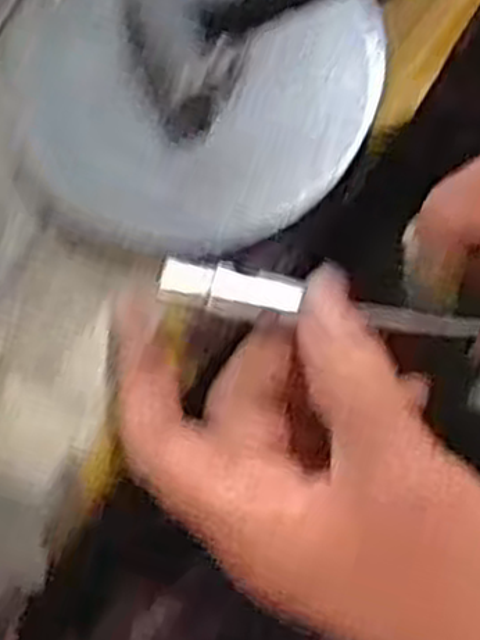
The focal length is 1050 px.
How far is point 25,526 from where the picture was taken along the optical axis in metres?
0.328

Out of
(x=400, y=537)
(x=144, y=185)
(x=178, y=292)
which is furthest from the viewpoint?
(x=144, y=185)

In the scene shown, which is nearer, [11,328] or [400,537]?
[400,537]

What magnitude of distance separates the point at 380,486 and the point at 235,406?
0.186ft

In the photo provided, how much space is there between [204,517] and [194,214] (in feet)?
0.332

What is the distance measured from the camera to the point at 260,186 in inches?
13.52

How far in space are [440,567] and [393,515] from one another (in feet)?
0.061

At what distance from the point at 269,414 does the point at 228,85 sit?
11.4 centimetres

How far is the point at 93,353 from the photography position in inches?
13.28

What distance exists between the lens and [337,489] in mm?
288

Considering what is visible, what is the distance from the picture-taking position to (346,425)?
0.293m

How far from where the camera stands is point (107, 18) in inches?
14.58

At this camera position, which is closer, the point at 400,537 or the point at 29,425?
the point at 400,537

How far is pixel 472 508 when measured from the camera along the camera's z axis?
0.287m

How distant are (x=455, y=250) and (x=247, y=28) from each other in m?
0.109

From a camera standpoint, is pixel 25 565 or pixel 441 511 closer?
pixel 441 511

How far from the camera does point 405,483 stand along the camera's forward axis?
0.287 metres

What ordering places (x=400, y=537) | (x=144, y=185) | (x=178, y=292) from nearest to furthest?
(x=400, y=537) → (x=178, y=292) → (x=144, y=185)

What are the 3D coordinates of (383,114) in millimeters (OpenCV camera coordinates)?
(50, -71, 357)

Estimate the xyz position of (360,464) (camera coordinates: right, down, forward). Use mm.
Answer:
(33, 40, 289)

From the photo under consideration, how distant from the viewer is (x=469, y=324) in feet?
1.071

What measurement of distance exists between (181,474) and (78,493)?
0.047 meters

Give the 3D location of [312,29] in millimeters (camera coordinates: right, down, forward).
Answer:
(25, -98, 352)
